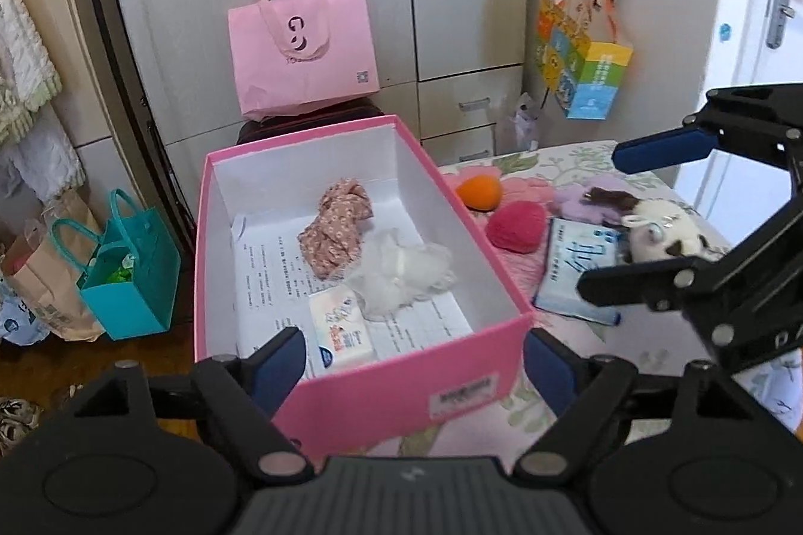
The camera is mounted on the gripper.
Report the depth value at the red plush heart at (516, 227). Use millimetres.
435mm.
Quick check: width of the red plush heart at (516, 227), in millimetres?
58mm.
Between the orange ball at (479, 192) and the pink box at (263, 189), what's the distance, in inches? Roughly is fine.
9in.
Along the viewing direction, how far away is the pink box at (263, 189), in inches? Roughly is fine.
18in.
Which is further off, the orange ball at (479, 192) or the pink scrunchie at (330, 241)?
The orange ball.
